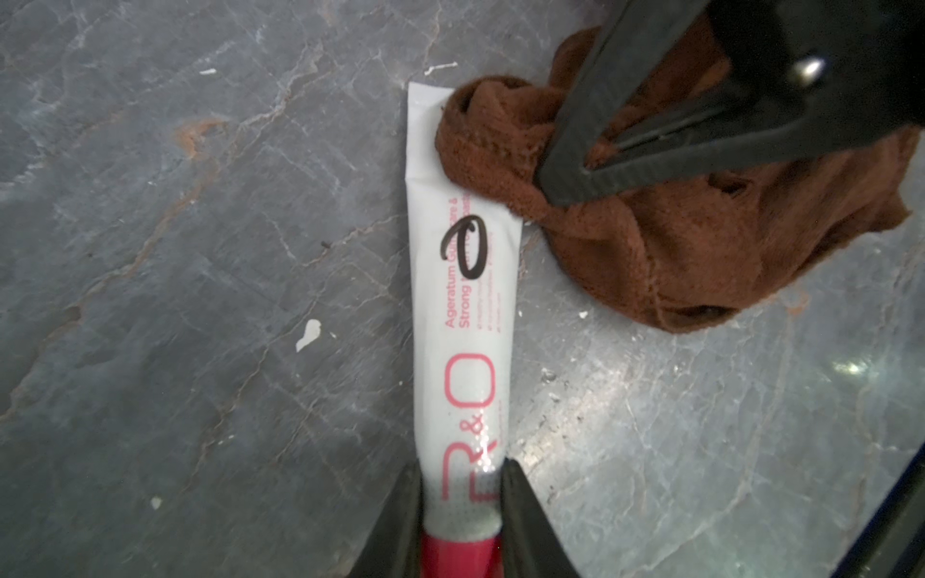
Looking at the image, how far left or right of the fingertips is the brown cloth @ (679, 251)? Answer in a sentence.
Seen from the wrist camera, the brown cloth @ (679, 251) is offset from the fingertips by 0.076 m to the right.

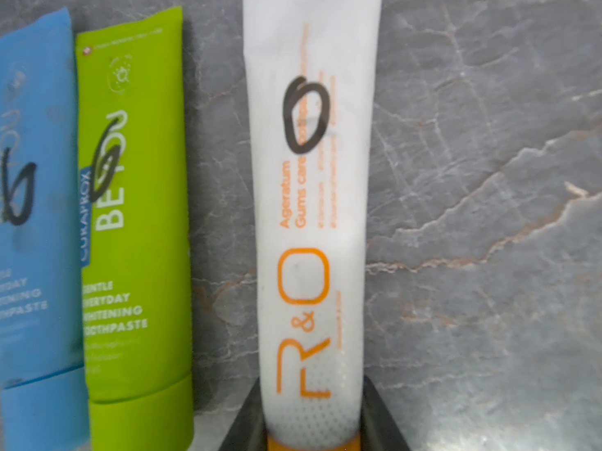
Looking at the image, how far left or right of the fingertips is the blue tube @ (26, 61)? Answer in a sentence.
Seen from the wrist camera, the blue tube @ (26, 61) is offset from the fingertips by 0.112 m to the left.

